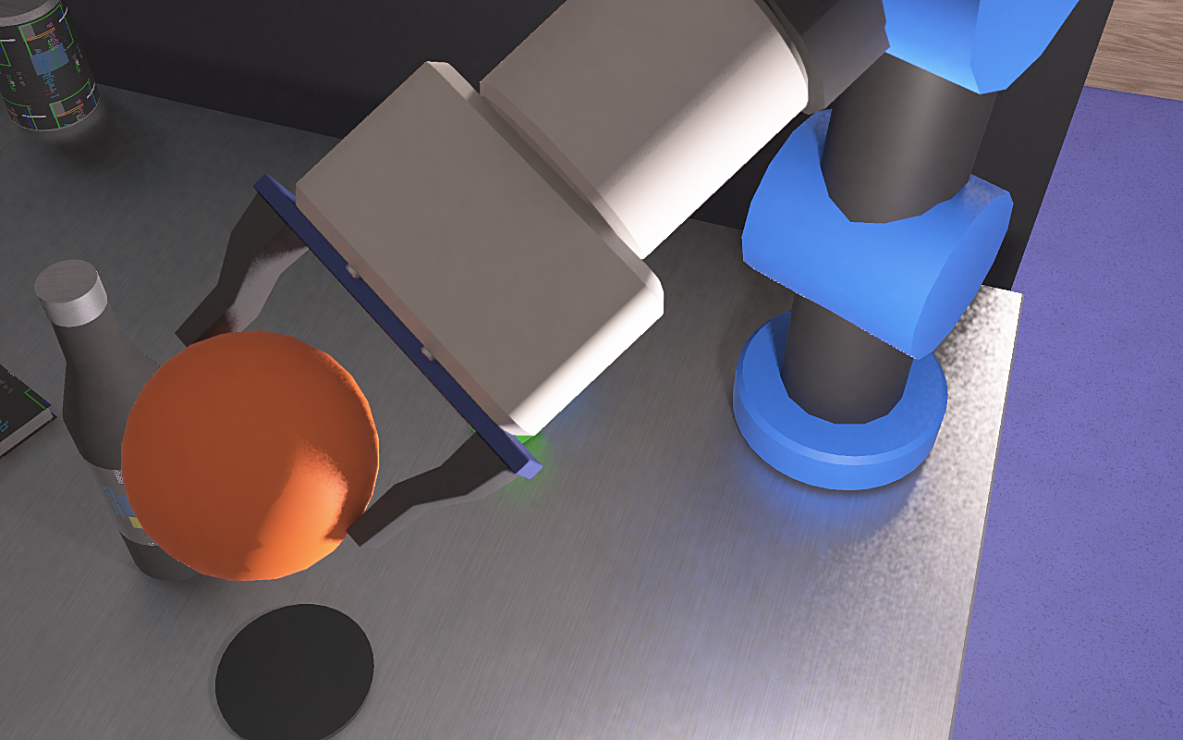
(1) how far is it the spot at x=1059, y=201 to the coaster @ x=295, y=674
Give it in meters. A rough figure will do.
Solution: 1.77 metres.
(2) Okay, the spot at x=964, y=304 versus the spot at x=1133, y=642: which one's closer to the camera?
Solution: The spot at x=964, y=304.
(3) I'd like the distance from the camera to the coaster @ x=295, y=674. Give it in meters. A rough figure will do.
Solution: 0.74 metres.
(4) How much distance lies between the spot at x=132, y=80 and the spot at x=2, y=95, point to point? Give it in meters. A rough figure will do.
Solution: 0.32 metres.
